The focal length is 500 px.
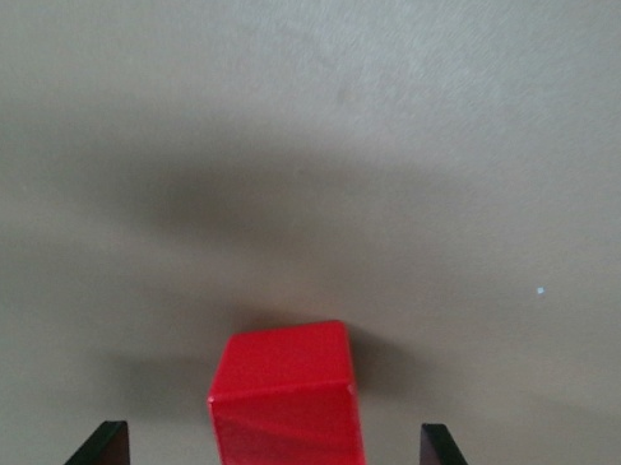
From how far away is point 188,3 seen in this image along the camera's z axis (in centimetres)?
17.2

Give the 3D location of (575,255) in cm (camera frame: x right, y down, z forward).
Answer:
(10.6, 0.9, 19.6)

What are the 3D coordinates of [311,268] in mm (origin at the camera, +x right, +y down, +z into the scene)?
(0, 14, 197)

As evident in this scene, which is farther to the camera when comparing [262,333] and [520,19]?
[262,333]

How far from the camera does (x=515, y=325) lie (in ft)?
0.668

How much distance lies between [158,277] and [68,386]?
67 mm

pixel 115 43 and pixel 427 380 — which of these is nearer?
pixel 115 43

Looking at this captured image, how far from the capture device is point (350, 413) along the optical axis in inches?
6.16

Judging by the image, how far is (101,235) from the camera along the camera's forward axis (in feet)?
0.634

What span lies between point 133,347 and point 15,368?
5.3 cm

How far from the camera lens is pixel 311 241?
0.637 ft

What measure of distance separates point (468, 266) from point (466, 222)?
0.061ft

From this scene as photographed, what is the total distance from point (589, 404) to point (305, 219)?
150 mm

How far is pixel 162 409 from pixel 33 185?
0.107 metres

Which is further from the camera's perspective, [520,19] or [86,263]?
[86,263]

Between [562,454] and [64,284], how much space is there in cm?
23.0

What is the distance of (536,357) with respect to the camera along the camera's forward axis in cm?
20.8

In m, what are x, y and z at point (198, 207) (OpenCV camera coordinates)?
(-0.043, -0.010, 0.191)

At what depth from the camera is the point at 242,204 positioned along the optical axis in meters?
0.190

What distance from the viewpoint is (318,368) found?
16.4cm

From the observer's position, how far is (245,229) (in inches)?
7.60
